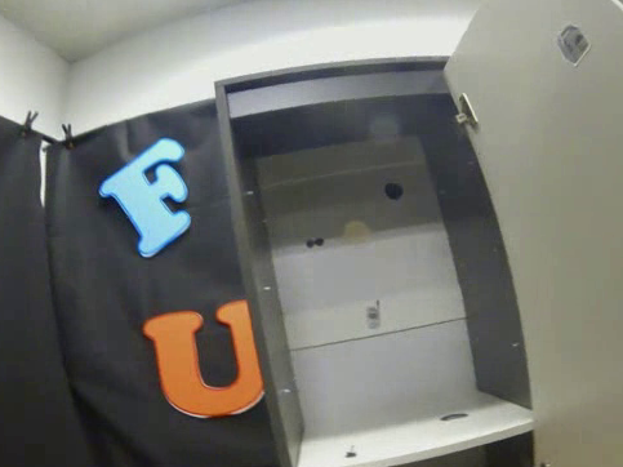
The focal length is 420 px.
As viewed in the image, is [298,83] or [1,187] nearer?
[298,83]

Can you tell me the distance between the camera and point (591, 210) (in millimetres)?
349

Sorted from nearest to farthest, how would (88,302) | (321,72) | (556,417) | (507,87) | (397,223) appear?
(556,417), (507,87), (321,72), (397,223), (88,302)

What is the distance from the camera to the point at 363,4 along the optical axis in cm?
178.9

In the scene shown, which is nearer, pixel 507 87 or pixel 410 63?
pixel 507 87

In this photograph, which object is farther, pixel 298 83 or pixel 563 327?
pixel 298 83

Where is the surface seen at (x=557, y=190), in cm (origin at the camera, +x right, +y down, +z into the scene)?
(27.2, -6.8, 40.4)

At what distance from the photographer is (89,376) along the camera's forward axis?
0.88 metres

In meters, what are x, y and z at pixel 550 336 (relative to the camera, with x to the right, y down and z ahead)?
(0.297, 0.130, 0.434)

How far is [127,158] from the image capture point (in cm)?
112.5

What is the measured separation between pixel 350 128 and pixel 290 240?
274 mm

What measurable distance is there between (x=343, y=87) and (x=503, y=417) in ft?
2.04

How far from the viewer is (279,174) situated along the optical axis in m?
0.86

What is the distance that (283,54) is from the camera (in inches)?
66.20

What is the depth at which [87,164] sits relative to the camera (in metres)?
1.13

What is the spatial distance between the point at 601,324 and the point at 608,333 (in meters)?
0.01

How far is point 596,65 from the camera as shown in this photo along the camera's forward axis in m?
0.30

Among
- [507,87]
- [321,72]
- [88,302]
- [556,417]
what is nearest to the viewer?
[556,417]

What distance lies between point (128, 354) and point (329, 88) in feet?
2.70

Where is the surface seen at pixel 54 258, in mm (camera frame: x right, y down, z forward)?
(-710, 45, 989)

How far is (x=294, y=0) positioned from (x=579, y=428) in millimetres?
2244

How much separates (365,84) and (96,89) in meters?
1.66

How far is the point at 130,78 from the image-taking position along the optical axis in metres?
1.72
